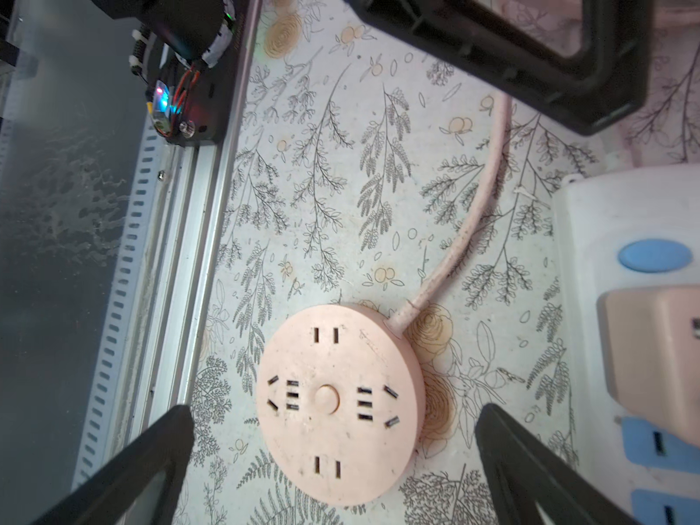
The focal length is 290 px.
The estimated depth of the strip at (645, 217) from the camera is 13 cm.
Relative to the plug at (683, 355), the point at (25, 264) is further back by 28 cm.
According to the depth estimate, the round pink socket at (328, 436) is 17 cm from the camera.
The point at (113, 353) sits 28 cm from the camera.
